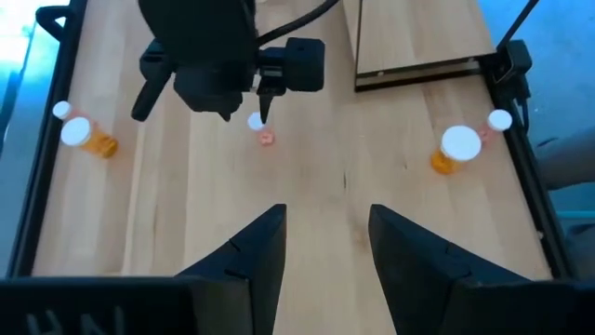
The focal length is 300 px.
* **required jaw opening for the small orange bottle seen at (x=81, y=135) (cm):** 4
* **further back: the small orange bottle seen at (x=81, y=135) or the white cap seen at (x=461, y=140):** small orange bottle
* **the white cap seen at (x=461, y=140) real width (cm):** 5
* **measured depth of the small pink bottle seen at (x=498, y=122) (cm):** 37
